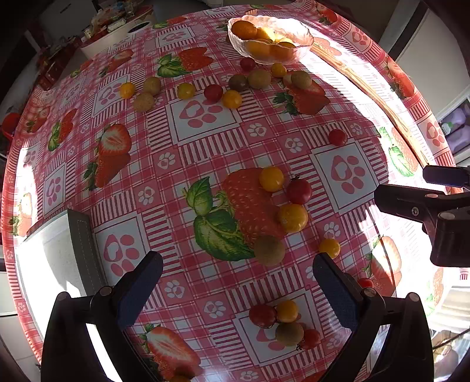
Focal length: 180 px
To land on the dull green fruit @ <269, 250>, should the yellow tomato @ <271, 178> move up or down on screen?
down
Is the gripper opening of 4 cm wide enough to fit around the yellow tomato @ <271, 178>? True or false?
true
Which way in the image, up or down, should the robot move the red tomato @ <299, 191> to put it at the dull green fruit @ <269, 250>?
down
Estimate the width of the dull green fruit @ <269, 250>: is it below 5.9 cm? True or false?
true
